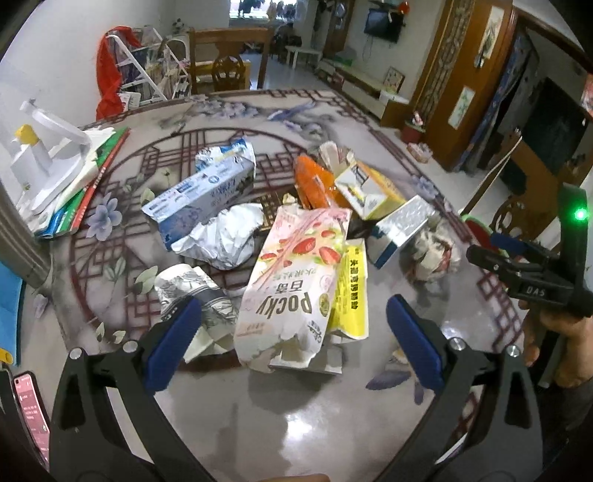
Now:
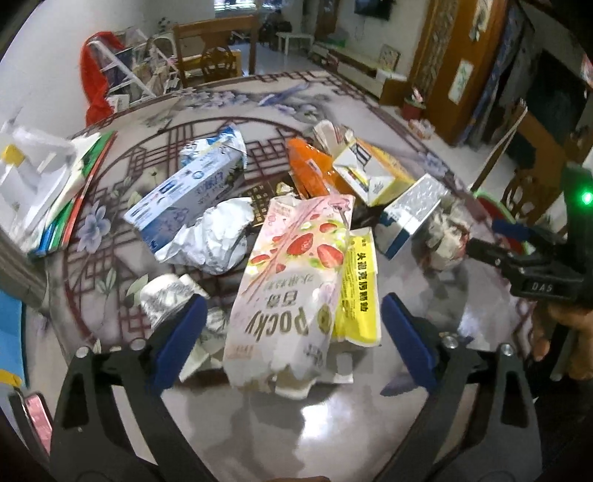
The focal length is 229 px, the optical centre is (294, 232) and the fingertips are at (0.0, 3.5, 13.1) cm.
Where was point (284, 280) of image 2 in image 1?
[290, 272]
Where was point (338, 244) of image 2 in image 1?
[336, 247]
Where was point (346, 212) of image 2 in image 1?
[344, 222]
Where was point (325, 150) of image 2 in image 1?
[328, 168]
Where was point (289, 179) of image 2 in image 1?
[294, 191]
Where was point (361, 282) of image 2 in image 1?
[353, 284]
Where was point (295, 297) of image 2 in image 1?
[301, 285]
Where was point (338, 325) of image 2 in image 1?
[333, 316]
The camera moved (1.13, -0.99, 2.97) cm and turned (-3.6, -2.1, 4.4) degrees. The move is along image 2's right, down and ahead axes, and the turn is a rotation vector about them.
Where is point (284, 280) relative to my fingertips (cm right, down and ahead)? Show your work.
In image 1: (290, 272)
Lens distortion: small
With the camera's turn undone = (290, 272) rotated by (3.6, 2.1, -4.4) degrees = (301, 257)
Disparity in y = 257 - 280 = -23 px
Pixels from centre = 257 - 232 = 25 px
Depth = (focal length * move down - pixels from centre * move ahead) / disparity = (229 * (-0.99) - 25 * 2.97) / (-23) = (-226.71 - 74.25) / (-23) = -300.96 / (-23) = 13.1 cm
Right of the camera = (x - centre x) * depth / focal length = (284 - 294) * 13.1 / 229 = -0.6 cm
Down from the camera = (y - centre y) * depth / focal length = (280 - 232) * 13.1 / 229 = 2.7 cm
From the fingertips = (right, down, depth) - fingertips = (-0.6, 2.7, 13.1) - (0.0, 3.5, 13.1) = (-0.6, -0.8, 0.0) cm
Would closing now pinch that exact spot? yes
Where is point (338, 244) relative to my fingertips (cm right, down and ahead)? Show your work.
In image 1: (336, 247)
Lens distortion: small
With the camera's turn undone = (336, 247) rotated by (3.6, 2.1, -4.4) degrees = (345, 229)
Disparity in y = 229 - 244 = -15 px
Pixels from centre = 229 - 232 = -3 px
Depth = (focal length * move down - pixels from centre * move ahead) / disparity = (229 * (-0.99) - (-3) * 2.97) / (-15) = (-226.71 - (-8.91)) / (-15) = -217.8 / (-15) = 14.5 cm
Right of the camera = (x - centre x) * depth / focal length = (338 - 294) * 14.5 / 229 = 2.8 cm
Down from the camera = (y - centre y) * depth / focal length = (244 - 232) * 14.5 / 229 = 0.8 cm
From the fingertips = (right, down, depth) - fingertips = (2.8, 0.8, 14.5) - (0.0, 3.5, 13.1) = (2.8, -2.7, 1.4) cm
Would closing now pinch that exact spot? no
